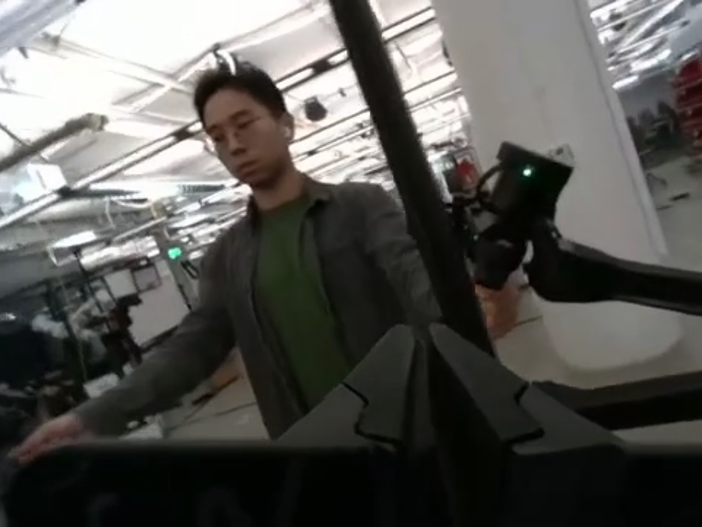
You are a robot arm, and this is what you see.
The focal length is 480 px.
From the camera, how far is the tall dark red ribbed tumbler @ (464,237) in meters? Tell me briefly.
I don't see any tall dark red ribbed tumbler in this image.

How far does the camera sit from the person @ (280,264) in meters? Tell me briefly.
0.97 meters, roughly.

